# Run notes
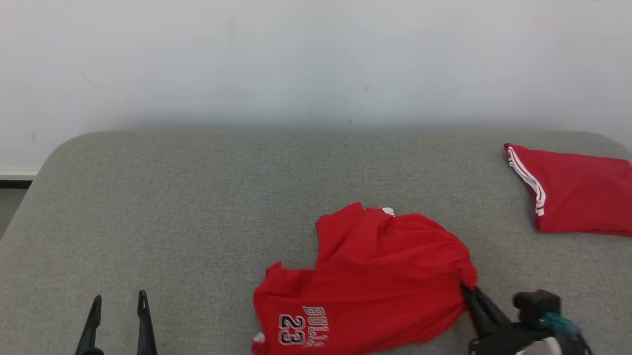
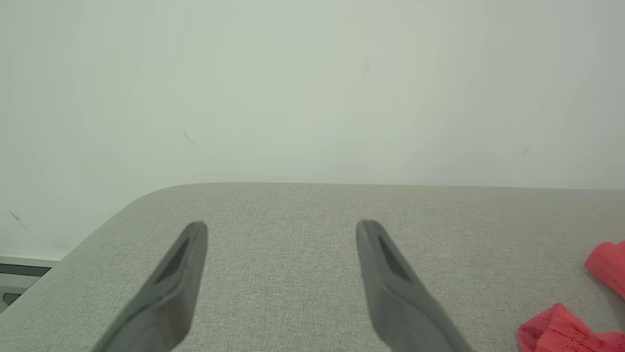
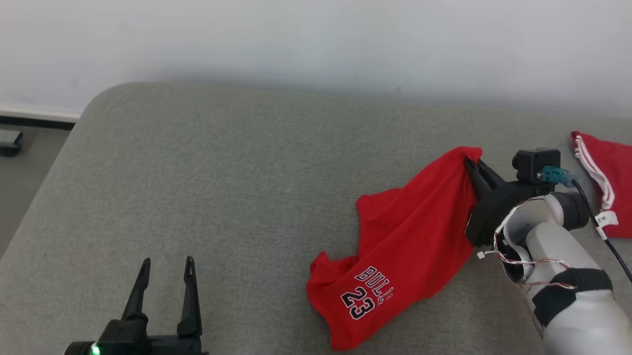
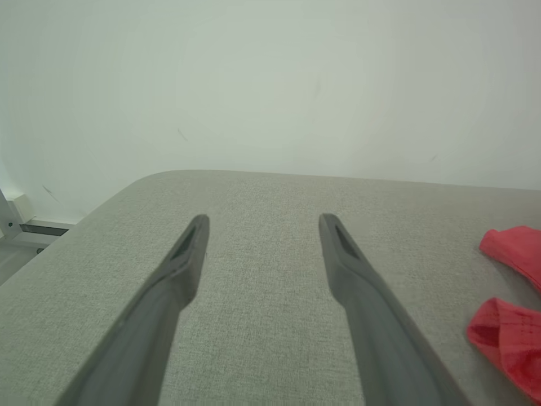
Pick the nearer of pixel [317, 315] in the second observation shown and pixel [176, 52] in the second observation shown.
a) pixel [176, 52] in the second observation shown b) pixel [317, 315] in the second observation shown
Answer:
b)
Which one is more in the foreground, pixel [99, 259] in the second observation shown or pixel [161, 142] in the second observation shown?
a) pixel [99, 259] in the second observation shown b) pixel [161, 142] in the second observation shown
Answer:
a)
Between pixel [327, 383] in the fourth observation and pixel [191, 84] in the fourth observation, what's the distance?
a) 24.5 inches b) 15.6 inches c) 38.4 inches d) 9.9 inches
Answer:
a)
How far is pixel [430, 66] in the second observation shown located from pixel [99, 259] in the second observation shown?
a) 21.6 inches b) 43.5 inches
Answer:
a)
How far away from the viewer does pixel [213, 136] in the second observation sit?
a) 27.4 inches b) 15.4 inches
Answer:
a)
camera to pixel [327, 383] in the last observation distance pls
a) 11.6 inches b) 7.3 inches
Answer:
b)
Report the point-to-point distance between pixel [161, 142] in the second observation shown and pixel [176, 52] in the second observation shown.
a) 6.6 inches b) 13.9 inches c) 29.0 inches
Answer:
a)
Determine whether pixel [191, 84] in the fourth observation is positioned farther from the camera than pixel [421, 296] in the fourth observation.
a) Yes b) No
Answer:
a)
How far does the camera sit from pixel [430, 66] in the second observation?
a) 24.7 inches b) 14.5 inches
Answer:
a)
